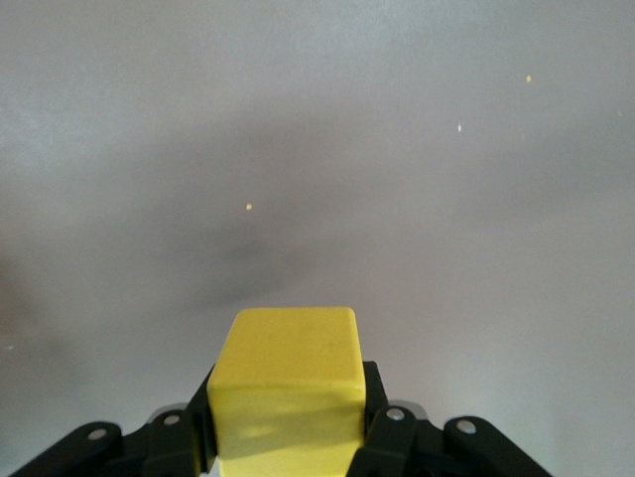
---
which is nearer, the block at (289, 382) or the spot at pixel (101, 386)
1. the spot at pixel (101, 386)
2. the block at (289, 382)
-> 2. the block at (289, 382)
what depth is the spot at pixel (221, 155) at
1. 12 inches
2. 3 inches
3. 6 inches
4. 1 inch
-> 1. 12 inches
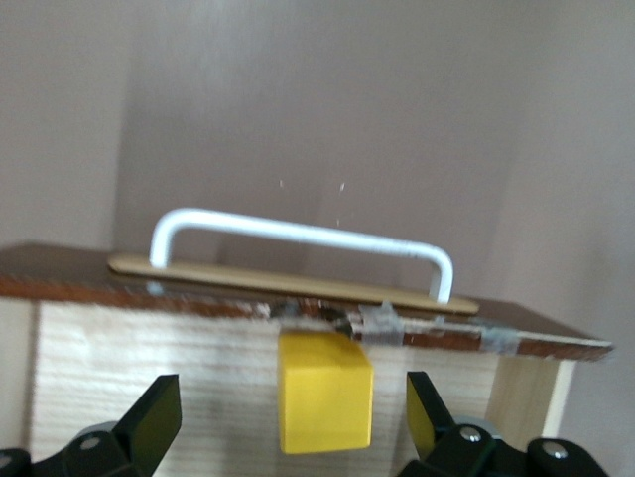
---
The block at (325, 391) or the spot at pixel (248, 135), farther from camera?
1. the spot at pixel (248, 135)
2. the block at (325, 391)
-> 1. the spot at pixel (248, 135)
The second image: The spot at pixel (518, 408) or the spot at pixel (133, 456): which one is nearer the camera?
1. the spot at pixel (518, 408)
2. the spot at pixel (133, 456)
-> 2. the spot at pixel (133, 456)
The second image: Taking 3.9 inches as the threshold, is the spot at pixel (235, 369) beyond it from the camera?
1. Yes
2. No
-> 1. Yes
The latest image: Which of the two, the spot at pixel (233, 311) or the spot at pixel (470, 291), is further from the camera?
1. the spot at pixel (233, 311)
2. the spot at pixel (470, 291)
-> 2. the spot at pixel (470, 291)
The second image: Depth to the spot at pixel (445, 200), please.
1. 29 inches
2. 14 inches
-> 2. 14 inches
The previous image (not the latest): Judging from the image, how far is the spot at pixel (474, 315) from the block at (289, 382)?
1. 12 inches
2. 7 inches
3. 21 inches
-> 1. 12 inches
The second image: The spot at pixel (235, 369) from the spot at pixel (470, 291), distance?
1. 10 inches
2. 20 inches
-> 1. 10 inches
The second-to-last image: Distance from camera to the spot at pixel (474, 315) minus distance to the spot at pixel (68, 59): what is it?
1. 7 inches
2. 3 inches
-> 2. 3 inches
